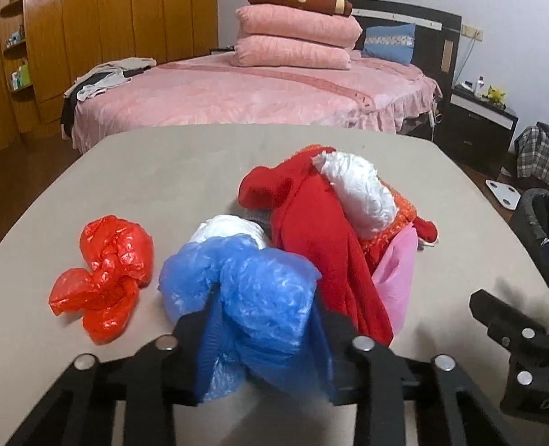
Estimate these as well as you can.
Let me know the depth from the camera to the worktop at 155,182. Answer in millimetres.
Around 284 mm.
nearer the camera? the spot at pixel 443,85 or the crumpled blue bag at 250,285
The crumpled blue bag at 250,285 is closer to the camera.
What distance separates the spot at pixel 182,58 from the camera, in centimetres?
Close to 280.3 cm.
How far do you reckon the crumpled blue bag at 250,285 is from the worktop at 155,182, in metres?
Roughly 0.227 m in a straight line.
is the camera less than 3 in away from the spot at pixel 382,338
no
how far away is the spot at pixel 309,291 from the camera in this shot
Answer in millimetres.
It's about 105 mm away.
